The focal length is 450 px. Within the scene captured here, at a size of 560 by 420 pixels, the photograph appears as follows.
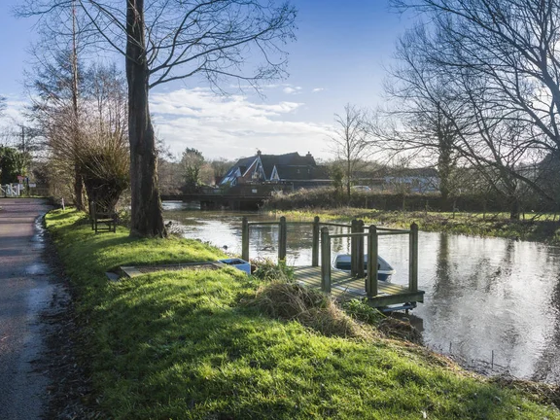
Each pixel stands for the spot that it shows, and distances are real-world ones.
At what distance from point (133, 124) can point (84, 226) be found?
7.48 m

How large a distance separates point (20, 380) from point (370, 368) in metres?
3.49

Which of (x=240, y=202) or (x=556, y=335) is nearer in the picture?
(x=556, y=335)

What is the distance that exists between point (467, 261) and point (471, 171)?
13.0 ft

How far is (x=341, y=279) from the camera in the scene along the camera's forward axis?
9811mm

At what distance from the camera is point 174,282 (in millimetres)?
7109

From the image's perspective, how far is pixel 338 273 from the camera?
10.4m

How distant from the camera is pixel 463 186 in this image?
1288 cm

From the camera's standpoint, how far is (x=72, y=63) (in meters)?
24.0

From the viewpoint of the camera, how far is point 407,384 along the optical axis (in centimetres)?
383

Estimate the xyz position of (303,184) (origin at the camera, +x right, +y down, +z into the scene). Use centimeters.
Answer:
(363, -392, 6785)

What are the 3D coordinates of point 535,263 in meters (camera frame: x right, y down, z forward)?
(8.43, 1.78, 14.67)

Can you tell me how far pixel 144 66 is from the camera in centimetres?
1220

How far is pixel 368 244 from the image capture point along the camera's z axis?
8099mm

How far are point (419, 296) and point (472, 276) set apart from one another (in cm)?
472

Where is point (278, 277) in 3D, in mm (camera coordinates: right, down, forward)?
(-24, 1138, 7512)

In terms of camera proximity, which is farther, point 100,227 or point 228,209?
point 228,209

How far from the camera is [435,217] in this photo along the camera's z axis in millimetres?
29401

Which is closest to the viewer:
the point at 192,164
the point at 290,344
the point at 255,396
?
the point at 255,396

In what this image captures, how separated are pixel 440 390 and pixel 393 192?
120 ft

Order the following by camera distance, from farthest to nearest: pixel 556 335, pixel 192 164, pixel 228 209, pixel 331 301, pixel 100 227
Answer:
pixel 192 164
pixel 228 209
pixel 100 227
pixel 556 335
pixel 331 301

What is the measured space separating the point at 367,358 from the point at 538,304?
23.7 feet
